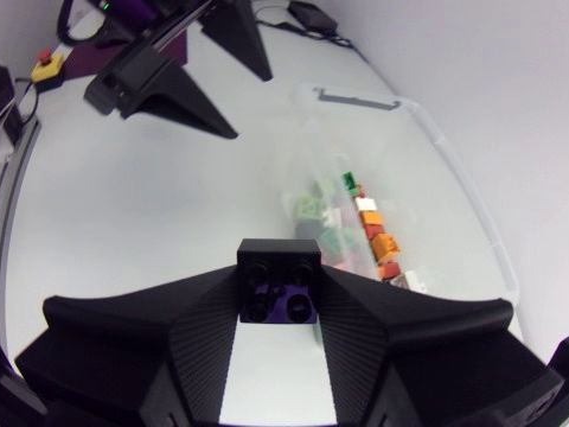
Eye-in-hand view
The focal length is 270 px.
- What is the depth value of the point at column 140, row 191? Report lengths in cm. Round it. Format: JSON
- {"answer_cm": 34}
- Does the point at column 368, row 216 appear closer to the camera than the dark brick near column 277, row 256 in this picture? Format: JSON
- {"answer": false}
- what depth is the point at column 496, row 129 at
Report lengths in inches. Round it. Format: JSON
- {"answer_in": 17}
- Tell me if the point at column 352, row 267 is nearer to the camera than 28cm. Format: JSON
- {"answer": true}
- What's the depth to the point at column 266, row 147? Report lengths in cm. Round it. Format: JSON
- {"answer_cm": 44}
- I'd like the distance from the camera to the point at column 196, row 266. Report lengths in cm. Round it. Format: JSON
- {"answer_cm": 31}
